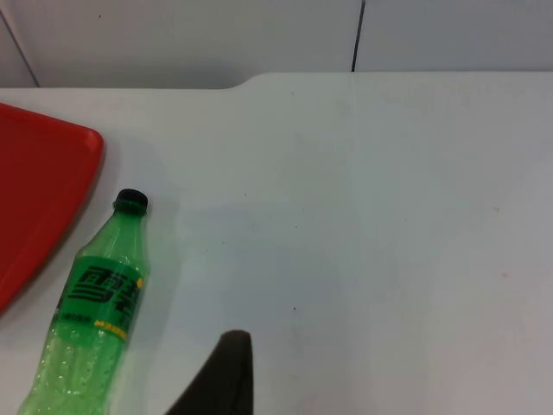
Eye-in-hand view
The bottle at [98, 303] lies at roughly 428 millimeters from the camera.
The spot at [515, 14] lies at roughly 578 millimeters from the camera.
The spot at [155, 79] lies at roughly 667 millimeters from the camera.
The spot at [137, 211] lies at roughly 503 millimeters from the camera.
